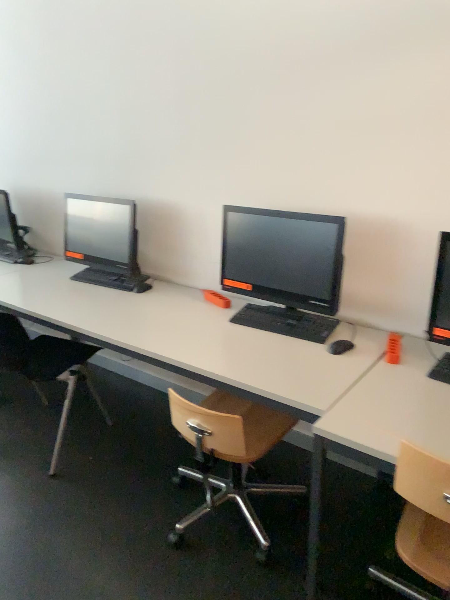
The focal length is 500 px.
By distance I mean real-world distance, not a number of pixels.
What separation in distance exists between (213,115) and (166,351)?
114 cm

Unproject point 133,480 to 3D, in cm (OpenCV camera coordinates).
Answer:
(-42, 86, 230)

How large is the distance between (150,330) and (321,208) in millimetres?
898

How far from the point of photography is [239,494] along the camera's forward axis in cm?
214

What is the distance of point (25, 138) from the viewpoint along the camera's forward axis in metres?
3.25

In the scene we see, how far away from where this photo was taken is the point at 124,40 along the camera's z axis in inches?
99.9

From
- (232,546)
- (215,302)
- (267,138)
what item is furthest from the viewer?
(215,302)

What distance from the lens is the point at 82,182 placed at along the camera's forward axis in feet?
10.00

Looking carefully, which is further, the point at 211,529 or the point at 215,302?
the point at 215,302

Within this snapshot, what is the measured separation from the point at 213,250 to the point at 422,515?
4.94ft

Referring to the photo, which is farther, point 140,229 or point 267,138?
point 140,229

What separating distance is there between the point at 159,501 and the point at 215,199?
55.8 inches

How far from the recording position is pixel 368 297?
2.12 metres

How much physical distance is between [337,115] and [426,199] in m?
0.48

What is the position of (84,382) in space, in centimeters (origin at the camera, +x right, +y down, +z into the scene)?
(-80, 51, 287)

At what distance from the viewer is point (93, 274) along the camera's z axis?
9.40 ft

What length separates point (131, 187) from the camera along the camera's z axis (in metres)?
2.79

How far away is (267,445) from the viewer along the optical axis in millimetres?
1842

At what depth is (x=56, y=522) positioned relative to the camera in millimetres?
2066

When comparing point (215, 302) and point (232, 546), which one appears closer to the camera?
point (232, 546)

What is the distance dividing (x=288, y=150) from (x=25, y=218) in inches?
83.8

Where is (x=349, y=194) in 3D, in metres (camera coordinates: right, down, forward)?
(0.51, -0.40, 2.04)

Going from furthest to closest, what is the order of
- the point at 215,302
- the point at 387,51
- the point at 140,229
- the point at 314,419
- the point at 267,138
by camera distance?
the point at 140,229 → the point at 215,302 → the point at 267,138 → the point at 387,51 → the point at 314,419
